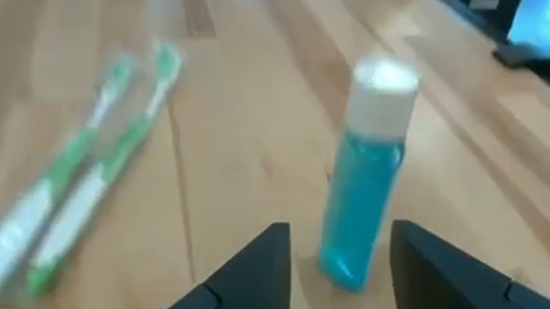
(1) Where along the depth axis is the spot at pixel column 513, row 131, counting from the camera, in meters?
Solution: 0.299 m
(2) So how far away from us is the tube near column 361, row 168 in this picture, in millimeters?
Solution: 167 mm
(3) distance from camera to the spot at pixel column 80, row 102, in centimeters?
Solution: 29.8 cm
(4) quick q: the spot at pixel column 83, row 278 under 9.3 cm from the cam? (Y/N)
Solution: N
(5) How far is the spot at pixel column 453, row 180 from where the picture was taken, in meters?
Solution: 0.259 m
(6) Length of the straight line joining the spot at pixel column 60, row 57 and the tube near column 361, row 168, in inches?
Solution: 10.1 in
